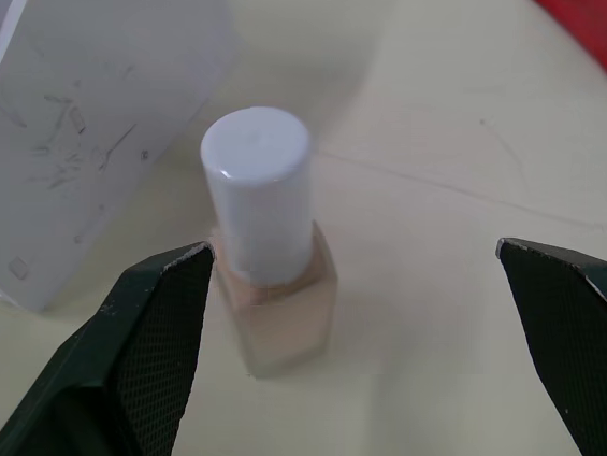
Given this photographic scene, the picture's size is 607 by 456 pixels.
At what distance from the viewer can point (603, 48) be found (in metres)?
0.27

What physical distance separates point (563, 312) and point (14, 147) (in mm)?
163

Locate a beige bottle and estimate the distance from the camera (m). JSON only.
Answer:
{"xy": [268, 304], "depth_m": 0.114}

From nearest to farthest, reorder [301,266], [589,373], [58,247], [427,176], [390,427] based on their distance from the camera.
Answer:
[589,373]
[301,266]
[390,427]
[58,247]
[427,176]

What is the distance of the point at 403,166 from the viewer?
217 mm

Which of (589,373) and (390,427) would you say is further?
(390,427)

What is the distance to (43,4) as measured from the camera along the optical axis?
13.3 cm

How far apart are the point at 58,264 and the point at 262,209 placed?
0.434ft

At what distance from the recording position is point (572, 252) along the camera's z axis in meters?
0.08

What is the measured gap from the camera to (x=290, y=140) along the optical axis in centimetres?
8.6

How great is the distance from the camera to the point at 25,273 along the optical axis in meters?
0.16

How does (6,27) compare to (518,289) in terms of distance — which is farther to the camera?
(6,27)

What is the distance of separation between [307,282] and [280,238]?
0.02m

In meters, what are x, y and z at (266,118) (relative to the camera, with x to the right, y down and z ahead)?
(-0.008, -0.023, 0.089)

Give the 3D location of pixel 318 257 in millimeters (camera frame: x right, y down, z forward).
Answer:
(4, 8, 119)

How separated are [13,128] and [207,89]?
0.13 metres

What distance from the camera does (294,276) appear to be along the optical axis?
11.4 centimetres

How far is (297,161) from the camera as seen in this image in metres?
0.08
